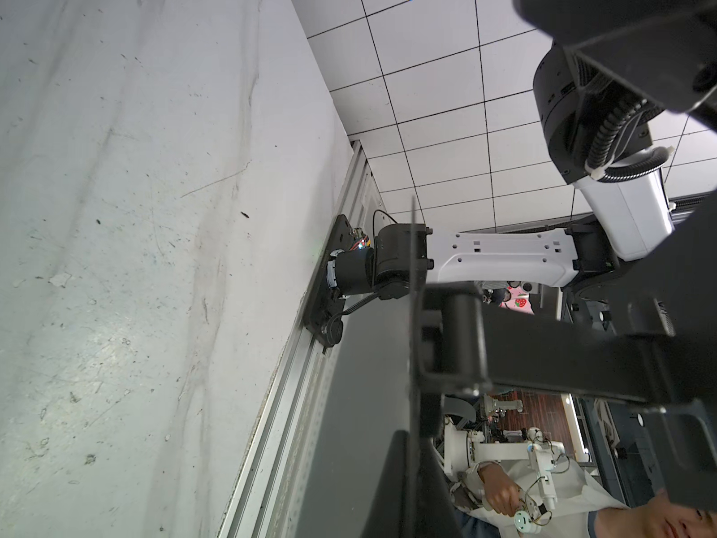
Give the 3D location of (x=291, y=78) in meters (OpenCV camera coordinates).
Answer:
(-0.087, -0.243, 0.427)

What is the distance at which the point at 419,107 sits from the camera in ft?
1.785

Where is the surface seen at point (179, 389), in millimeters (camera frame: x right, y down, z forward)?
(-128, 83, 241)

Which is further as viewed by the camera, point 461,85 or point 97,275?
point 461,85

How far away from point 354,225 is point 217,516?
405 millimetres

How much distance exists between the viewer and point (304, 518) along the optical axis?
13.49 inches

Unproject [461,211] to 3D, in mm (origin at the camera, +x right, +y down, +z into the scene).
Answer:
(245, -125, 677)

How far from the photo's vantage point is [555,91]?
7.87 inches

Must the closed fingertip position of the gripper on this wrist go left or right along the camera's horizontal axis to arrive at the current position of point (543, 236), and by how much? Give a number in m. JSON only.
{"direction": "right", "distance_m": 0.228}

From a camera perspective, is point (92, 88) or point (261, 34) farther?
point (261, 34)

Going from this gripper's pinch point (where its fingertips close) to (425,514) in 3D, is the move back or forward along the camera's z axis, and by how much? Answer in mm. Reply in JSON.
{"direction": "back", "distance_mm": 36}

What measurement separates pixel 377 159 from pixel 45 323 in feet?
1.819

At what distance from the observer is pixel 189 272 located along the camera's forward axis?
258mm

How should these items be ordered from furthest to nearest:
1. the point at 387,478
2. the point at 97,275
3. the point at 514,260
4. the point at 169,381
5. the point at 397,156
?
the point at 397,156
the point at 514,260
the point at 169,381
the point at 97,275
the point at 387,478

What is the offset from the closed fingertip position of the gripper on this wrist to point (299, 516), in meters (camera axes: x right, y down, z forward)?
(-0.074, 0.199, 0.241)

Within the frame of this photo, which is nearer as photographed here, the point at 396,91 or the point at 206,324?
the point at 206,324

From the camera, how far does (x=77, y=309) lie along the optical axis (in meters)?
0.195

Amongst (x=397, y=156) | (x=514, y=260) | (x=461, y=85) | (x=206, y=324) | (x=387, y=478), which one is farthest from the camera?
(x=397, y=156)

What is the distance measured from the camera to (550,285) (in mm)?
359

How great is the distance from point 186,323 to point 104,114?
0.140 meters

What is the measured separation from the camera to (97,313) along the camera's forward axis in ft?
0.664

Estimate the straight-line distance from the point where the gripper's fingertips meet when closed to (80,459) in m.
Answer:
0.194

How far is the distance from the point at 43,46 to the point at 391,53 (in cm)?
43.9

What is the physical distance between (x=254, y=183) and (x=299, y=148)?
115 mm

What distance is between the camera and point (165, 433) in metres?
0.228

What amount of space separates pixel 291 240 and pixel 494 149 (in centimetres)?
43.2

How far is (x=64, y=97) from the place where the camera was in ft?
0.661
